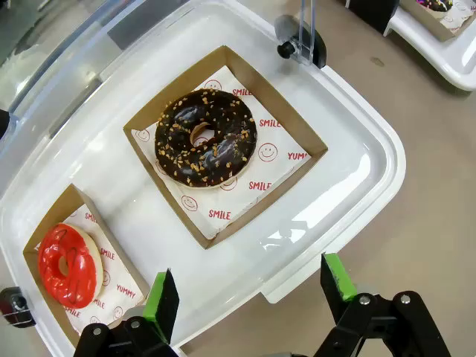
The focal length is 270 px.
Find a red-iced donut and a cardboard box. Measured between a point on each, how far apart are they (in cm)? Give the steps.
Red-iced donut: at (75, 290), depth ≈ 22.5 cm
Cardboard box: at (222, 57), depth ≈ 24.5 cm
Offset in the image plane ≈ 27.7 cm
Depth offset = 24.5 − 22.5 = 2.0 cm
Straight-line distance = √(offset in the image plane² + depth offset²) = √(27.7² + 2.0²) = 27.8 cm
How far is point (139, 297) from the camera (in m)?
0.242
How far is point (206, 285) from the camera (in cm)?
23.3
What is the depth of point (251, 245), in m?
0.232
